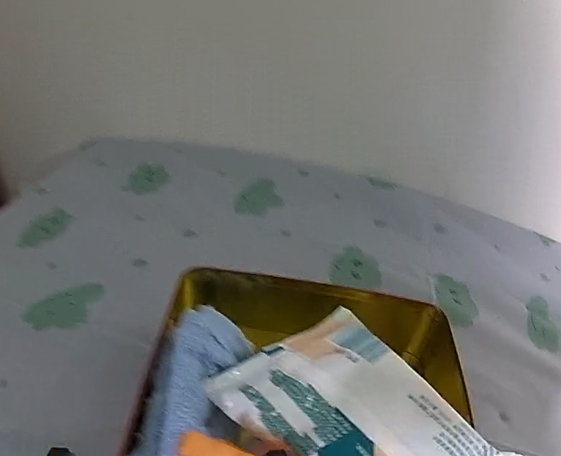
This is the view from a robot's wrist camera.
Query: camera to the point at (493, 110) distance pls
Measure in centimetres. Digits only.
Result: 43
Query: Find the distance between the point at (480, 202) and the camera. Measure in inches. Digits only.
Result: 19
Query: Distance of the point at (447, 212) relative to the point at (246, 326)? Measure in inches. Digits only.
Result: 11
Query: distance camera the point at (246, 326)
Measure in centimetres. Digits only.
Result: 30
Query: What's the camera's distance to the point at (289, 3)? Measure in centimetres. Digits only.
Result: 44
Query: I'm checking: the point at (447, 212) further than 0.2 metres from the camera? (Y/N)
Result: Y
